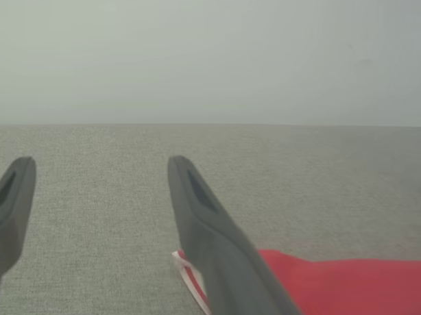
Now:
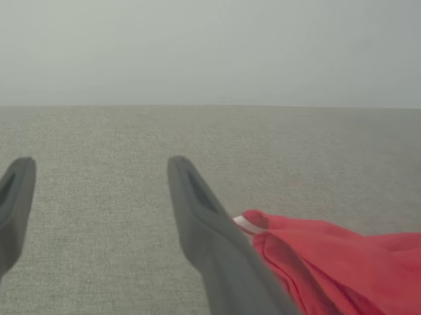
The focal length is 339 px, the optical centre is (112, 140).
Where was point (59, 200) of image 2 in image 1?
[69, 223]
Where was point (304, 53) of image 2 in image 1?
[305, 71]
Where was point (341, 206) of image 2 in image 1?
[346, 229]
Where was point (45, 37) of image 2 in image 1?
[51, 56]
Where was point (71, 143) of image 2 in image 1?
[79, 164]
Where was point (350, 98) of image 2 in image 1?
[351, 116]
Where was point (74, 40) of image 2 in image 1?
[79, 59]
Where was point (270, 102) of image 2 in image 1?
[272, 119]
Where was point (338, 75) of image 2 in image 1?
[339, 93]
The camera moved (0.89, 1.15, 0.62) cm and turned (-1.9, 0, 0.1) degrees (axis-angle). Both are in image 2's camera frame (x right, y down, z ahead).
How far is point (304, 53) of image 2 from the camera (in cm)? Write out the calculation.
Same point in image 1: (305, 71)
Lens distortion: small
Without the rotation = (305, 71) rotated by (1.9, 0, -0.1) degrees = (306, 59)
Shift in y = 59 - 53 = 6 px, too small to triangulate
Depth by eye: about 65.0 cm
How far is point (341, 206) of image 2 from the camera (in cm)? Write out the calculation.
Same point in image 1: (346, 229)
Lens distortion: too large to triangulate
Depth by eye: about 29.6 cm
